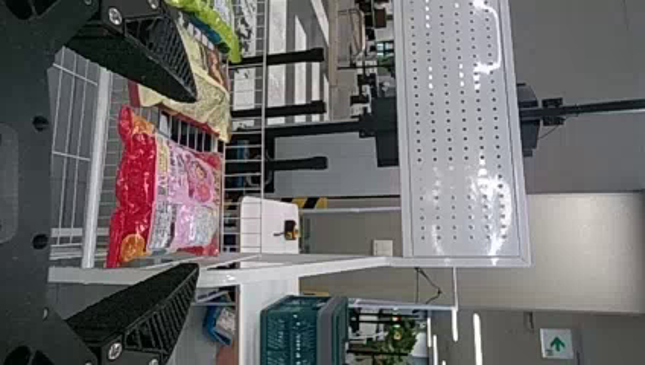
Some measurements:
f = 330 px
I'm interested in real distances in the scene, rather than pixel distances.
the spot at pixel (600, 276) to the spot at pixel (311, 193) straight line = 1.75 metres
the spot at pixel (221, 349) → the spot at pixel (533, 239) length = 2.15 metres
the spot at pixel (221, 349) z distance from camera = 2.28 metres
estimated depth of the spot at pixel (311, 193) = 2.23 metres
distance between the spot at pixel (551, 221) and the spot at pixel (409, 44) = 1.84 metres
